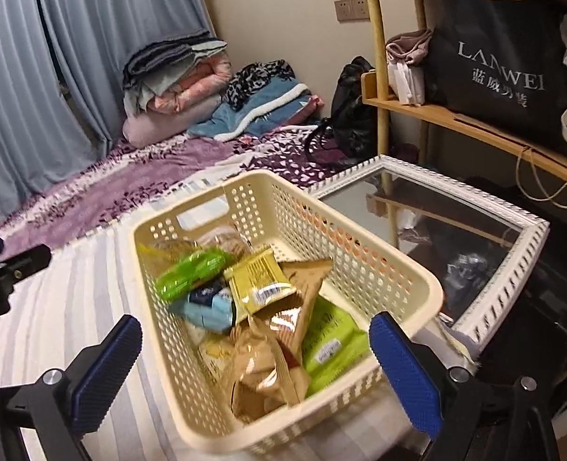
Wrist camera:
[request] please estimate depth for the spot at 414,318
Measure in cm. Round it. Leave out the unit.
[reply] 16
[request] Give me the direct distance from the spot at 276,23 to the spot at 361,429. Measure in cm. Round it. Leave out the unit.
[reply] 146
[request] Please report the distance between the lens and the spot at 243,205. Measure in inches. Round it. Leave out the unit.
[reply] 15
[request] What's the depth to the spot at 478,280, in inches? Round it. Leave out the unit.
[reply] 12
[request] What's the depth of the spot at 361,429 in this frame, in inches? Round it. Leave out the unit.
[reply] 7
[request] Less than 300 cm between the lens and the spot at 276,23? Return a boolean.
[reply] True
